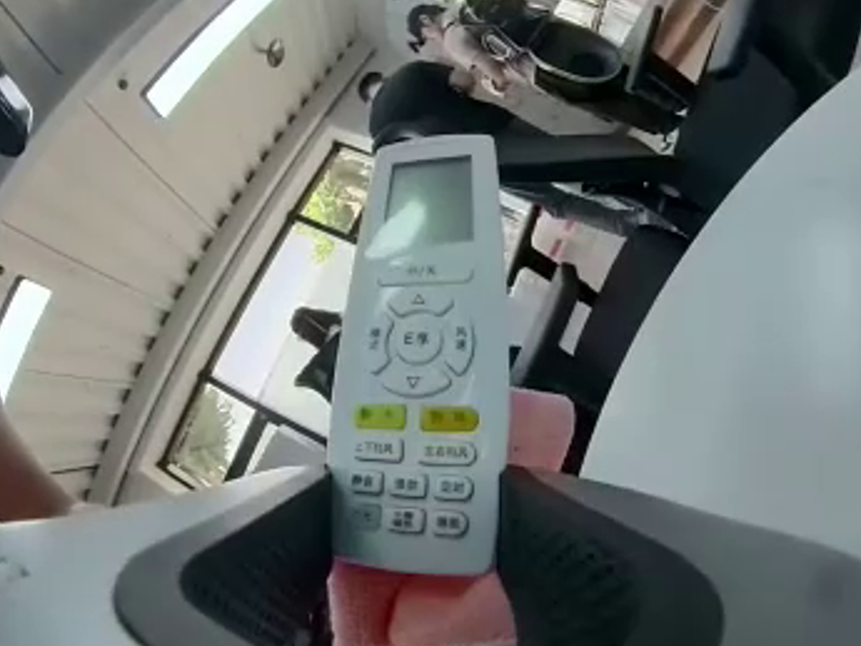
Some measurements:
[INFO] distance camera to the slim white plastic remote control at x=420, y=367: 10.2 centimetres
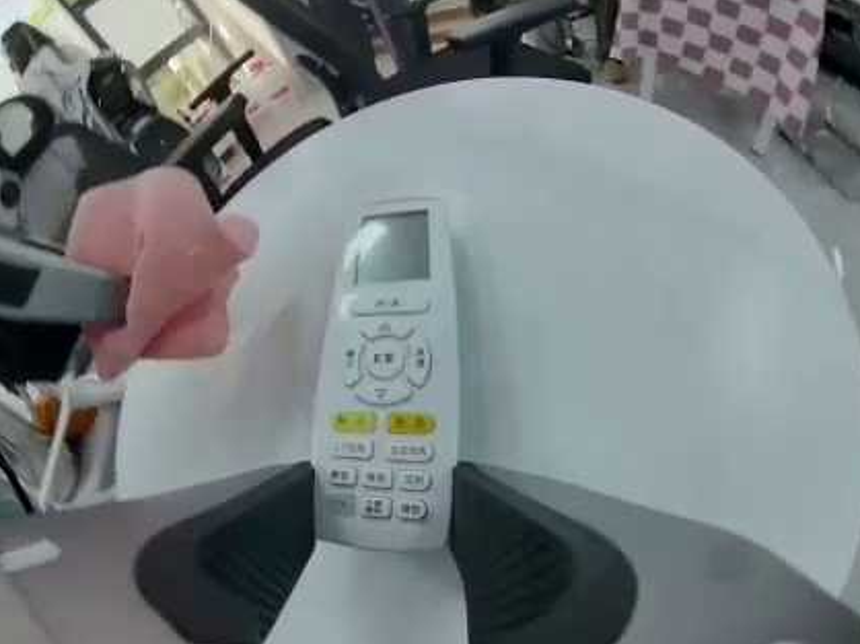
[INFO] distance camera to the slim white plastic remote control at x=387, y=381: 10.5 centimetres
